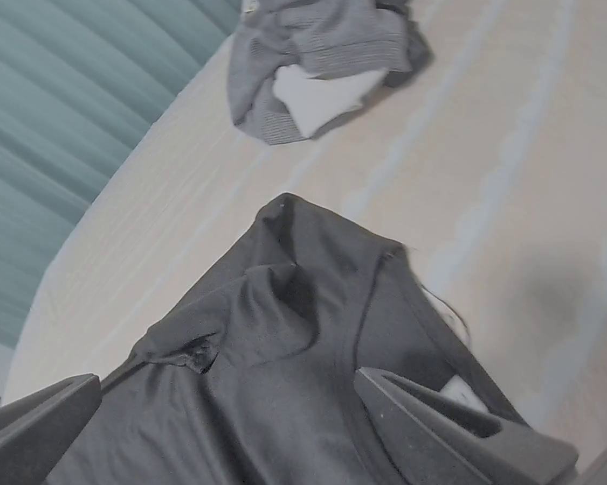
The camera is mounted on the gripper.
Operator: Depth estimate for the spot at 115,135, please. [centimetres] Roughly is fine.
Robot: 113 centimetres
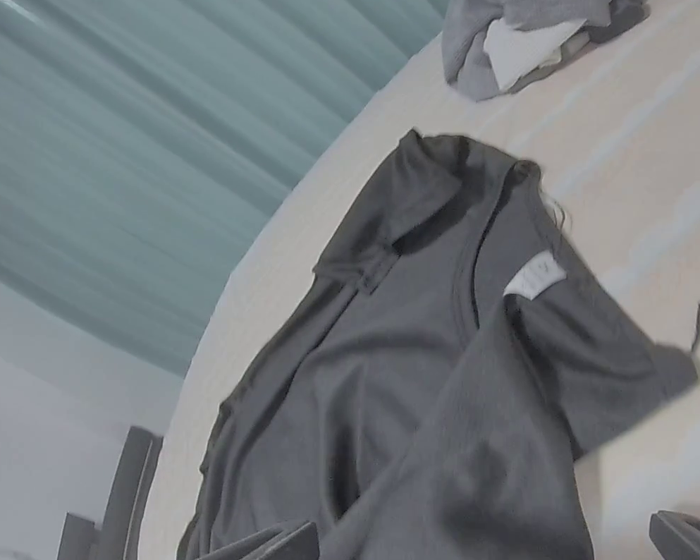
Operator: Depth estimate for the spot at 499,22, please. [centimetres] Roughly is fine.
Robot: 30 centimetres
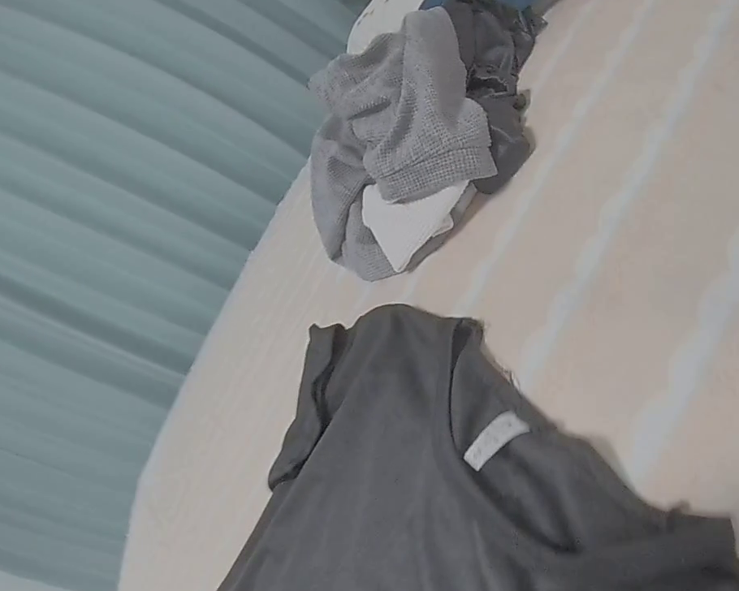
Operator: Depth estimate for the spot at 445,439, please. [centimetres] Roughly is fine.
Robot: 21 centimetres
